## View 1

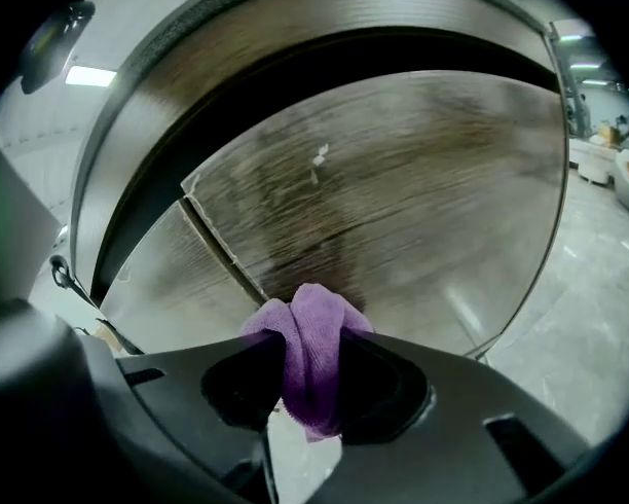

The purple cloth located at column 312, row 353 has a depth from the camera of 3 inches.
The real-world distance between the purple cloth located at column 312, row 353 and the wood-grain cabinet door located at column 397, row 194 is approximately 4 inches.
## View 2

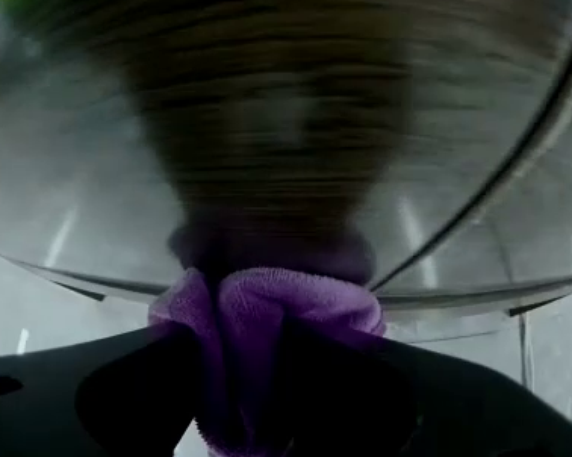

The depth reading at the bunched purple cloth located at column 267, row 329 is 4 inches.
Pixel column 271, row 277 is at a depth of 4 inches.
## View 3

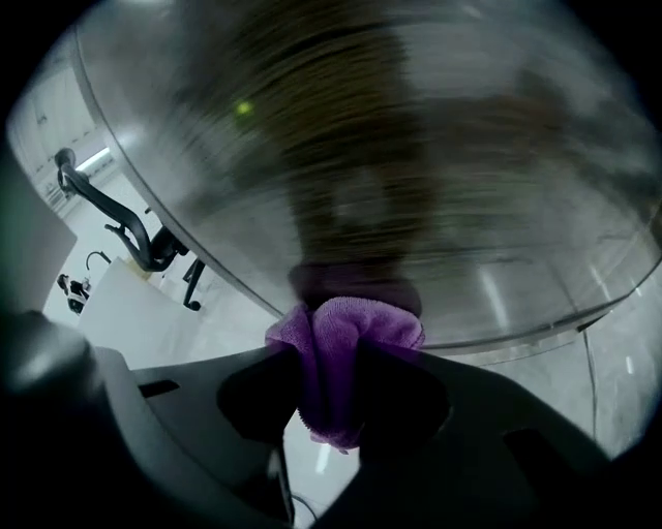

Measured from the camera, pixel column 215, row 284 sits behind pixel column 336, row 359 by 29 inches.
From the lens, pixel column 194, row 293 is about 33 inches away.
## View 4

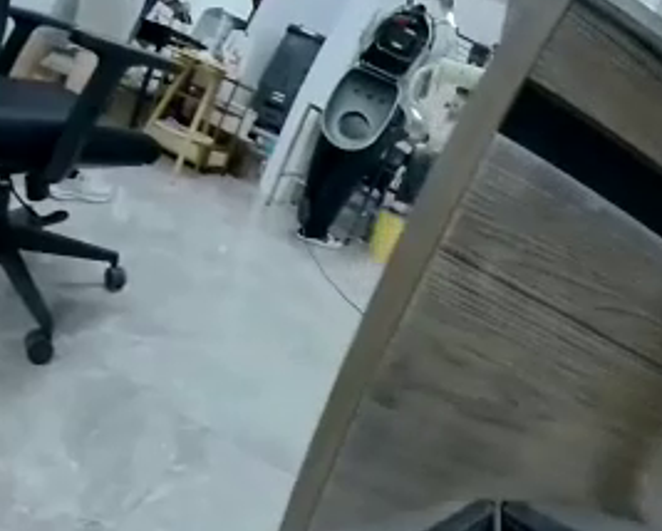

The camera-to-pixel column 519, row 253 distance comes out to 6 inches.
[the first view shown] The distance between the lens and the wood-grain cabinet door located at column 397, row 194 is 3 inches.
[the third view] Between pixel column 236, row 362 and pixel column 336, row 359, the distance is 2 inches.
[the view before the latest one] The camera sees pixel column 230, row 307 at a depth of 26 inches.
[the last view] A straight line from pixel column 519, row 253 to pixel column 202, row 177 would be 110 inches long.
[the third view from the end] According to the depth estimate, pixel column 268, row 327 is 4 inches from the camera.
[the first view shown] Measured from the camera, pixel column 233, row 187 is 3 inches away.
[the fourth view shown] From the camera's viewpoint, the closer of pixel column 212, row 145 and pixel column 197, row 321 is pixel column 197, row 321.
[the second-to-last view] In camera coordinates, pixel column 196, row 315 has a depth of 28 inches.
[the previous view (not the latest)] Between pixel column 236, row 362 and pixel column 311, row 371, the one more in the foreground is pixel column 236, row 362.
